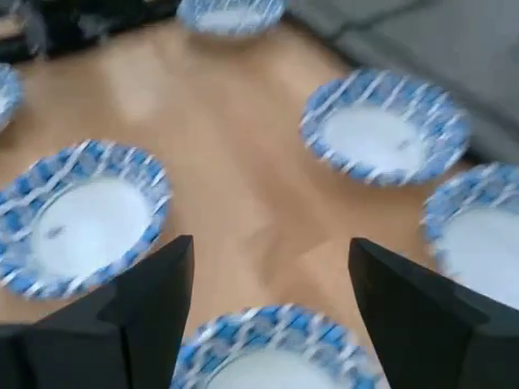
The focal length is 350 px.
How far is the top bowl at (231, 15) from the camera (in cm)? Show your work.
Actual size ≈ 17.1 cm
Edges: (180, 19), (279, 19)
Size in the image = 279 - 180 = 99 px
Depth = focal length · actual size / size in the image = 350 · 17.1 / 99 = 60.5 cm
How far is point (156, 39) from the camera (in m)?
0.634
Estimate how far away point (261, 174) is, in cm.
43.4
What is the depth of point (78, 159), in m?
0.415
